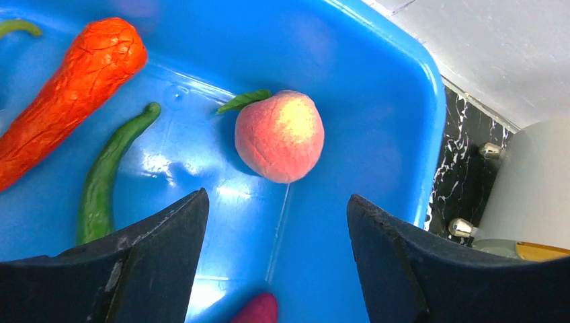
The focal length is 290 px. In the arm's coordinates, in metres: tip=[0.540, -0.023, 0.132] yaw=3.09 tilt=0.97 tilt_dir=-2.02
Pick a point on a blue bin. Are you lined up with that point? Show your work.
Blue bin: at (319, 47)
Going straight down, the gripper lands at: (215, 185)
Gap right in the image ≈ 0.039 m
Gap up in the image ≈ 0.091 m
Image right, in the arm's axes = (cos(yaw), sin(yaw)) = (cos(3.09), sin(3.09)) = (-0.999, 0.052)
Image up, in the arm's axes = (-sin(yaw), cos(yaw)) = (-0.052, -0.999)
Move = gap right · image right + gap up · image up = 0.039 · (-0.999, 0.052) + 0.091 · (-0.052, -0.999) = (-0.044, -0.089) m
New position = tip + move = (0.540, -0.023) + (-0.044, -0.089) = (0.496, -0.112) m
Length of the move = √((-0.044)² + (-0.089)²) = 0.099 m
Lined up (within 0.02 m)? 0.099 ≥ 0.02, so no
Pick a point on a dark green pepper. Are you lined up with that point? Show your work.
Dark green pepper: at (95, 225)
Going straight down, the gripper lands at: (215, 185)
Gap right in the image ≈ -0.086 m
Gap up in the image ≈ -0.020 m
Image right, in the arm's axes = (cos(yaw), sin(yaw)) = (cos(3.09), sin(3.09)) = (-0.999, 0.052)
Image up, in the arm's axes = (-sin(yaw), cos(yaw)) = (-0.052, -0.999)
Move = gap right · image right + gap up · image up = -0.086 · (-0.999, 0.052) + (-0.020) · (-0.052, -0.999) = (0.087, 0.016) m
New position = tip + move = (0.540, -0.023) + (0.087, 0.016) = (0.627, -0.007) m
Length of the move = √(0.087² + 0.016²) = 0.088 m
Lined up (within 0.02 m)? 0.088 ≥ 0.02, so no
